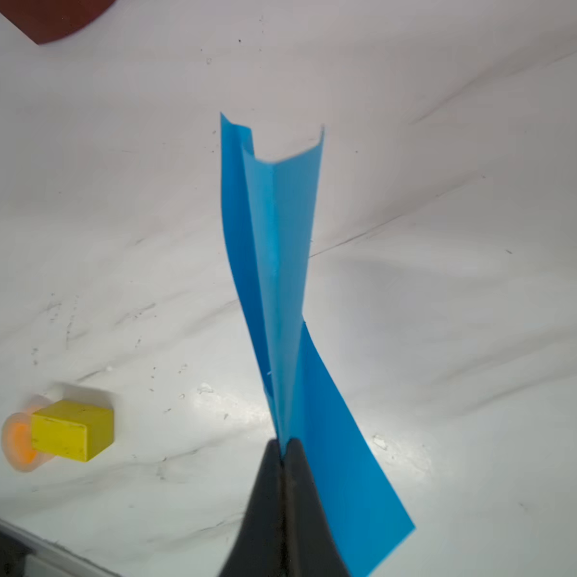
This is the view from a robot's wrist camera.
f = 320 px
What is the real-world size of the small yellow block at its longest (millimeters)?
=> around 67 mm
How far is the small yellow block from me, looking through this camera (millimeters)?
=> around 262 mm
